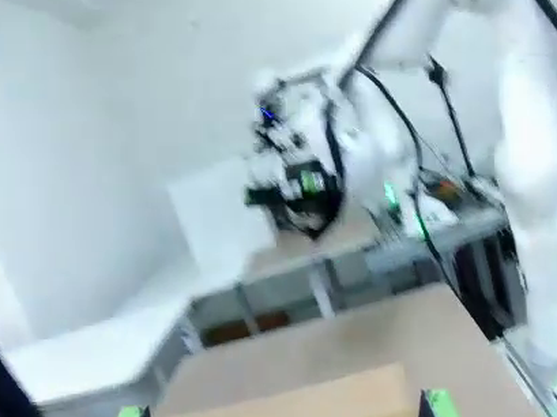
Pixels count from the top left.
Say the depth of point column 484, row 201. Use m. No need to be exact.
1.91m
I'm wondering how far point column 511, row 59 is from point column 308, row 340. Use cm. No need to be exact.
62cm
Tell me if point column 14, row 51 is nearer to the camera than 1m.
no
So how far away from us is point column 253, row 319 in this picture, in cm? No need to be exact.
307cm
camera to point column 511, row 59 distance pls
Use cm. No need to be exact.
66cm
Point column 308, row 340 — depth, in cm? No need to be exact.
93cm
